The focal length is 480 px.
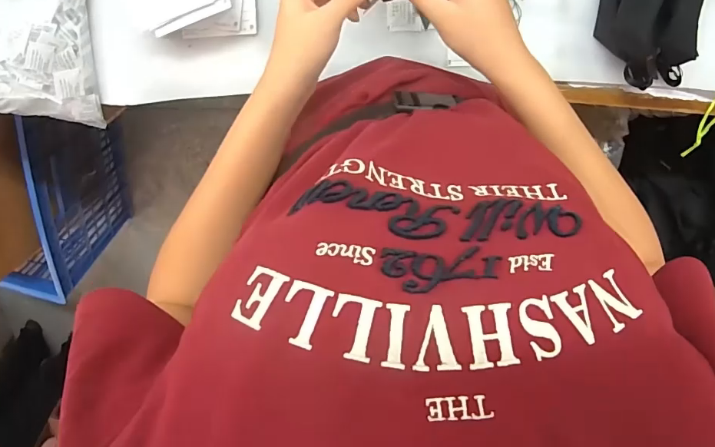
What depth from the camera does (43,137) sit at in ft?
3.317

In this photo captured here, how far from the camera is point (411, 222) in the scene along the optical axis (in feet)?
0.756

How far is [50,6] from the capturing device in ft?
1.480

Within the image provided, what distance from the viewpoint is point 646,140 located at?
0.885m

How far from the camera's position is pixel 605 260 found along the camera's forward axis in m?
0.207

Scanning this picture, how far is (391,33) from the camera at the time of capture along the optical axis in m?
0.513

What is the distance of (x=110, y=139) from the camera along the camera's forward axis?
4.730ft

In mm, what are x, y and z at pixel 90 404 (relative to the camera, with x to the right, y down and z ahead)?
(-139, 99, 207)

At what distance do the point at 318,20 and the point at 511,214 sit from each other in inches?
7.96

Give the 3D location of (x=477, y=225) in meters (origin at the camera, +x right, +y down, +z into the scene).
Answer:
(0.060, 0.002, 0.233)

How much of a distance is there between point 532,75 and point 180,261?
0.315 meters

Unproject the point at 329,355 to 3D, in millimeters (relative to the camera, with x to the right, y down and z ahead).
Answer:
(-11, 52, 182)

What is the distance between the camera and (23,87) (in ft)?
1.631

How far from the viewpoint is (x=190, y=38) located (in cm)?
52.8
